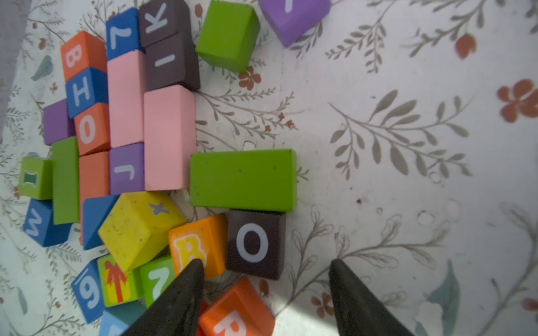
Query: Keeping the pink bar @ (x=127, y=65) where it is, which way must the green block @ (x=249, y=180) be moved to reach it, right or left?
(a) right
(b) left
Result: b
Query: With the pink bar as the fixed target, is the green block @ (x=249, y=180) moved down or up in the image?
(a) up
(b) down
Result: a
